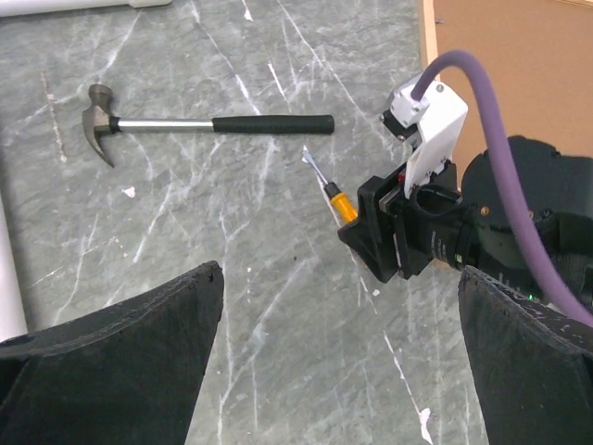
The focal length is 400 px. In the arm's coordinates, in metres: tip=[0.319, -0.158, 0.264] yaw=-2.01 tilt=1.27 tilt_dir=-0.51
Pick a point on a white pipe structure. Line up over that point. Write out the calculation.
White pipe structure: at (1, 312)
Spot straight below the gripper: (286, 337)
Error right in the image ≈ -0.221 m
Error up in the image ≈ 0.007 m
Image right, in the arm's axes = (cos(yaw), sin(yaw)) = (cos(-2.01), sin(-2.01)) = (-0.425, -0.905)
Image up, in the arm's axes = (-sin(yaw), cos(yaw)) = (0.905, -0.425)
Move = error right × image right + error up × image up = -0.221 × (-0.425, -0.905) + 0.007 × (0.905, -0.425) = (0.100, 0.197) m
New position = tip + move = (0.319, -0.158) + (0.100, 0.197) = (0.419, 0.039) m
Length of the move = √(0.100² + 0.197²) = 0.221 m
Lined up before the move (within 0.02 m)? 0.221 ≥ 0.02, so no
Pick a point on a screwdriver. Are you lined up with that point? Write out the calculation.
Screwdriver: at (339, 201)
Spot straight below the gripper: (286, 337)
Error right in the image ≈ 0.043 m
Error up in the image ≈ 0.135 m
Image right, in the arm's axes = (cos(yaw), sin(yaw)) = (cos(-2.01), sin(-2.01)) = (-0.425, -0.905)
Image up, in the arm's axes = (-sin(yaw), cos(yaw)) = (0.905, -0.425)
Move = error right × image right + error up × image up = 0.043 × (-0.425, -0.905) + 0.135 × (0.905, -0.425) = (0.104, -0.096) m
New position = tip + move = (0.319, -0.158) + (0.104, -0.096) = (0.423, -0.254) m
Length of the move = √(0.104² + (-0.096)²) = 0.142 m
Lined up (within 0.02 m)? 0.142 ≥ 0.02, so no
